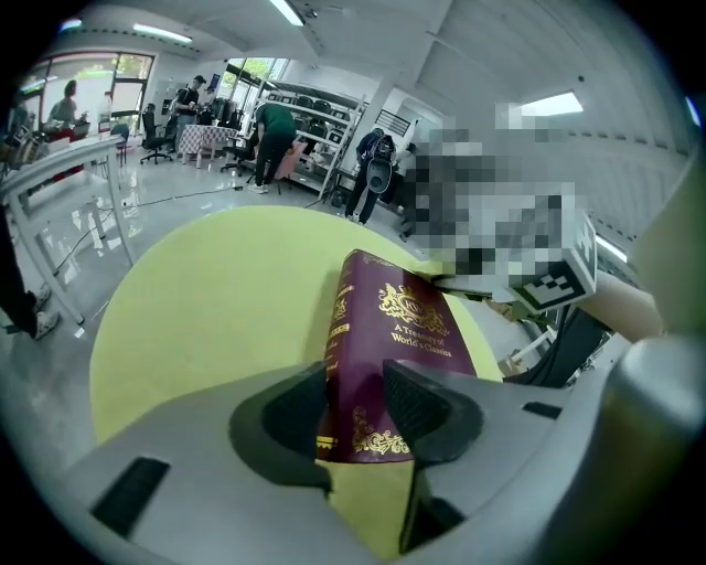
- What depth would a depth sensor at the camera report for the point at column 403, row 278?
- approximately 21.1 centimeters
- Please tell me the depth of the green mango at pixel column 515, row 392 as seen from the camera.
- I can't find the green mango in this picture.
